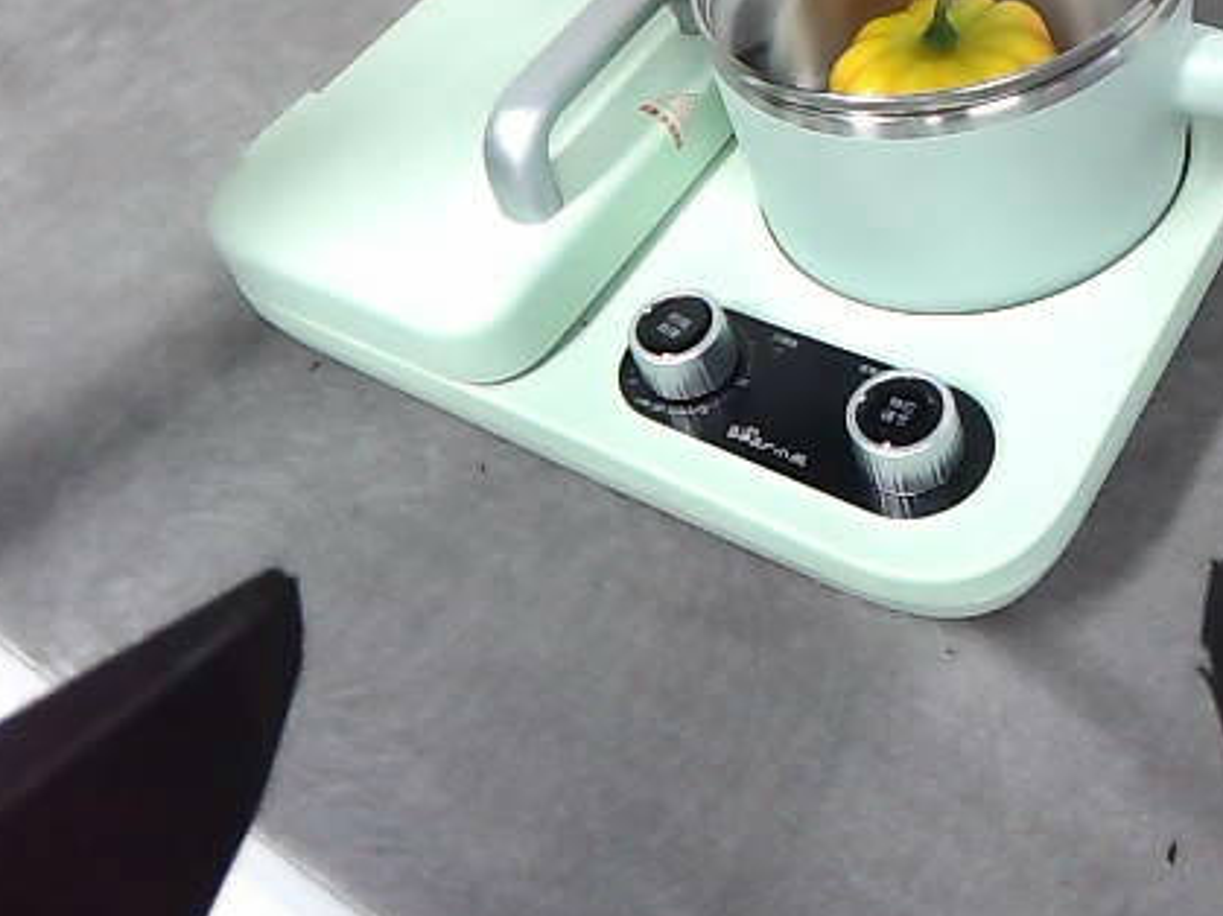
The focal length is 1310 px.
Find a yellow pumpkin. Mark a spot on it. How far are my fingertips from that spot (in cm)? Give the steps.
Where the fingertips would meet: pixel (760, 609), depth ≈ 12.3 cm
Yellow pumpkin: pixel (950, 42), depth ≈ 44.9 cm
Ahead = object depth − fingertip depth = 44.9 − 12.3 = 32.6 cm
Right of the fingertips ≈ 6.7 cm
Down from the fingertips ≈ -11.5 cm
Straight-line distance = √(ahead² + right² + down²) = √(32.6² + 6.7² + (-11.5)²) = 35.2 cm
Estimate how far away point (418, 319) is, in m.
0.454
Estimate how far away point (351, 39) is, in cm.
74.3
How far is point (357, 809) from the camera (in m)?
0.429
